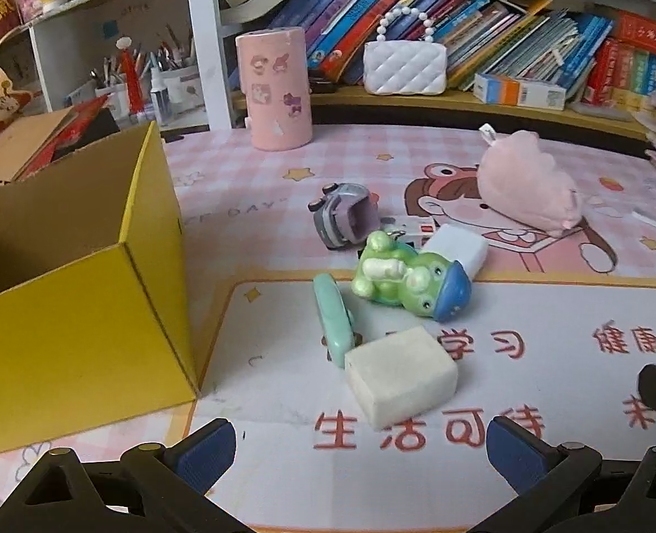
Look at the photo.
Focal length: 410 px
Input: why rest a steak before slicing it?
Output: Resting lets the juices settle back into the meat, so less runs out when you cut it.
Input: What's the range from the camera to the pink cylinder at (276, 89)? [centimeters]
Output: 49.0 centimeters
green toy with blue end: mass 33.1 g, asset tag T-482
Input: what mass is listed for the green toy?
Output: The green toy's listed mass is 33.1 g.
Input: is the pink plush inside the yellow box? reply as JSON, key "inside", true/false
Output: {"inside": false}
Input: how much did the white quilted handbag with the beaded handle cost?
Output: I can't tell the handbag's price from a photo.
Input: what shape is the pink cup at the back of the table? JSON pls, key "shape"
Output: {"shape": "cylinder"}
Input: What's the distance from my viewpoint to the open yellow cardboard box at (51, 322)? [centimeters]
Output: 17.3 centimeters
